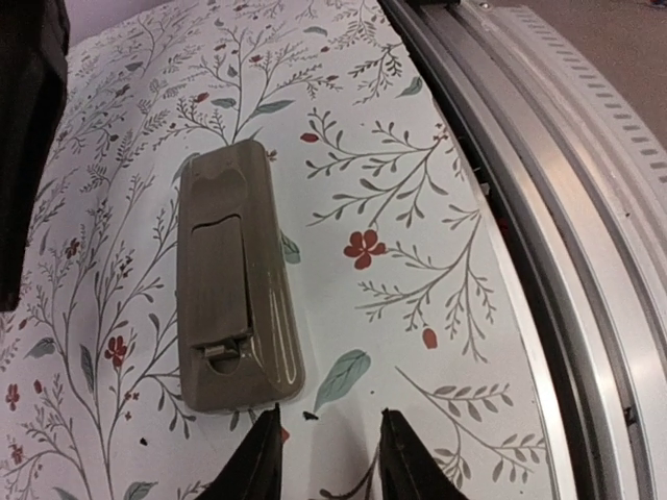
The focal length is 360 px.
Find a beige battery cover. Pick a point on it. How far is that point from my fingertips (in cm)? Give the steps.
Where the fingertips would meet: pixel (331, 424), depth ≈ 9.4 cm
Beige battery cover: pixel (240, 353), depth ≈ 11.7 cm
Ahead = object depth − fingertip depth = 11.7 − 9.4 = 2.3 cm
Right of the fingertips ≈ -3.2 cm
Down from the fingertips ≈ -1.4 cm
Total distance = √(ahead² + right² + down²) = √(2.3² + (-3.2)² + (-1.4)²) = 4.2 cm
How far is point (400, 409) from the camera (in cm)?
12.1
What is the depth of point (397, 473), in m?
0.068
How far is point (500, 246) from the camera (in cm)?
15.0
